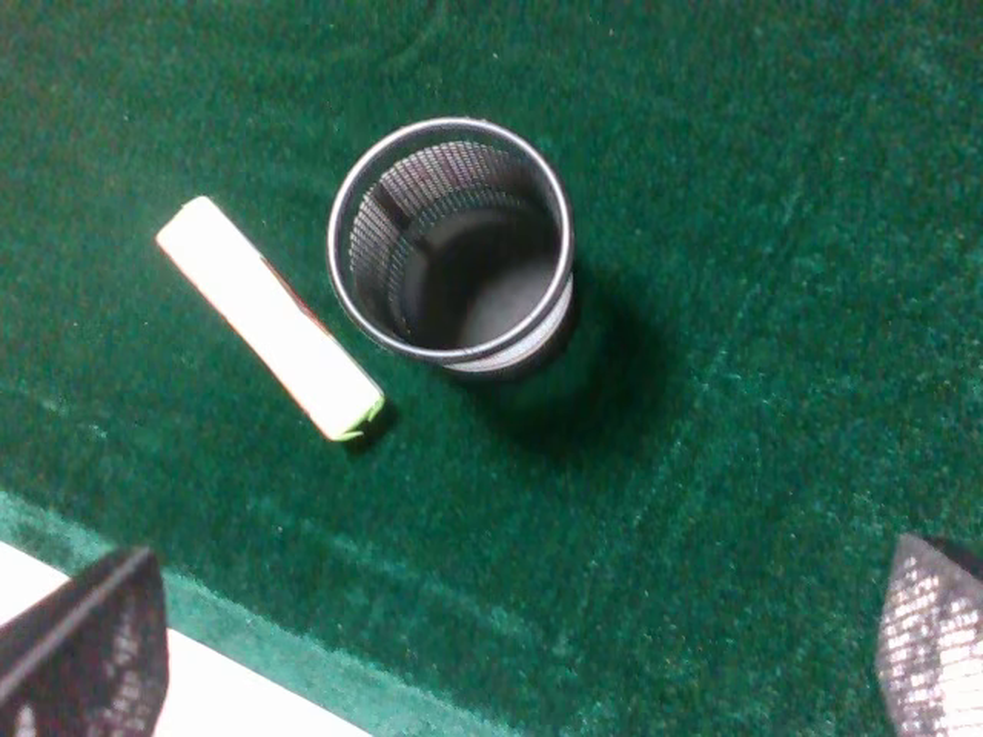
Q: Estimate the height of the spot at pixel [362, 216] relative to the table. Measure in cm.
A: 7.8
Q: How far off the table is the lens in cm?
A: 41.5
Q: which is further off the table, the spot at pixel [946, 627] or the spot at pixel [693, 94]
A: spot at pixel [946, 627]
